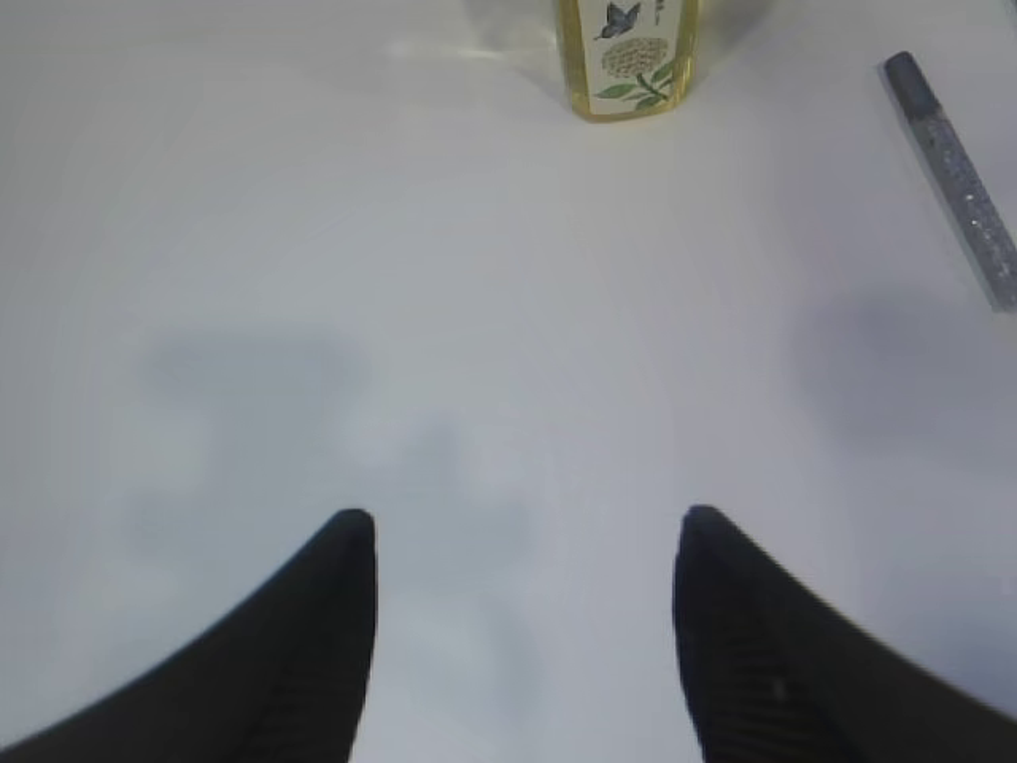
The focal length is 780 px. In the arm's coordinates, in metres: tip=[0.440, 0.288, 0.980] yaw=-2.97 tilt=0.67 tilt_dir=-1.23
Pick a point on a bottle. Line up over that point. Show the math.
Bottle: pixel (628, 54)
Where the gripper would land: (587, 582)
Error right in the image ~ 0.024 m
Error up in the image ~ 0.221 m
Image right, in the arm's axes = (cos(yaw), sin(yaw)) = (cos(-2.97), sin(-2.97)) = (-0.985, -0.171)
Image up, in the arm's axes = (-sin(yaw), cos(yaw)) = (0.171, -0.985)
Move = error right * image right + error up * image up = 0.024 * (-0.985, -0.171) + 0.221 * (0.171, -0.985) = (0.014, -0.222) m
Target = tip + move = (0.440, 0.288) + (0.014, -0.222) = (0.454, 0.066) m
Distance to move = sqrt(0.014**2 + (-0.222)**2) = 0.222 m
Already lined up (within 0.02 m)? 0.222 >= 0.02, so no
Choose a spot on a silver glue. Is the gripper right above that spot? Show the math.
Silver glue: pixel (954, 159)
Where the gripper would land: (587, 582)
Error right in the image ~ 0.165 m
Error up in the image ~ 0.181 m
Image right, in the arm's axes = (cos(yaw), sin(yaw)) = (cos(-2.97), sin(-2.97)) = (-0.985, -0.171)
Image up, in the arm's axes = (-sin(yaw), cos(yaw)) = (0.171, -0.985)
Move = error right * image right + error up * image up = 0.165 * (-0.985, -0.171) + 0.181 * (0.171, -0.985) = (-0.132, -0.207) m
Target = tip + move = (0.440, 0.288) + (-0.132, -0.207) = (0.308, 0.081) m
Distance to move = sqrt((-0.132)**2 + (-0.207)**2) = 0.246 m
Lined up (within 0.02 m)? 0.246 >= 0.02, so no
